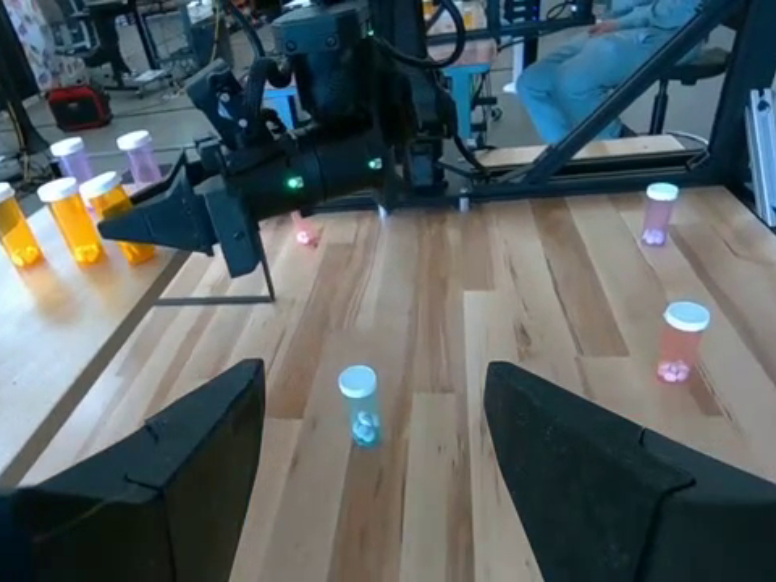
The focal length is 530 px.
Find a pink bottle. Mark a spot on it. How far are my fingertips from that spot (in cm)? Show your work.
Where the fingertips would meet: pixel (386, 386), depth ~ 11.0 cm
Pink bottle: pixel (663, 193), depth ~ 52.1 cm
Ahead = object depth - fingertip depth = 52.1 - 11.0 = 41.1 cm
Right of the fingertips ~ 31.7 cm
Down from the fingertips ~ -12.2 cm
Straight-line distance = sqrt(ahead**2 + right**2 + down**2) = sqrt(41.1**2 + 31.7**2 + (-12.2)**2) = 53.3 cm
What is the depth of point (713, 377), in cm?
39.8
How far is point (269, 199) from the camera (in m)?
0.36
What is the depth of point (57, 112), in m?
4.79
